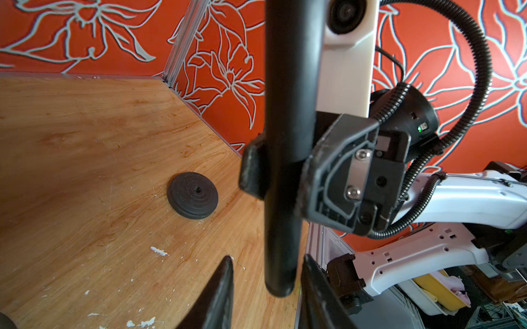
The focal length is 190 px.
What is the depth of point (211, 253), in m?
0.365
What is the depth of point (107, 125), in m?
0.404
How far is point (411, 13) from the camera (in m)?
0.457
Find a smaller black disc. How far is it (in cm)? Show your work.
Position in the image: (193, 192)
Edge pixels: (169, 184), (216, 207)
Size in the image = √((216 - 169)² + (207 - 184)²) = 52 px
True size ≈ 11.0 cm
Depth = focal length × true size / size in the image = 190 × 11.0 / 52 = 40.2 cm
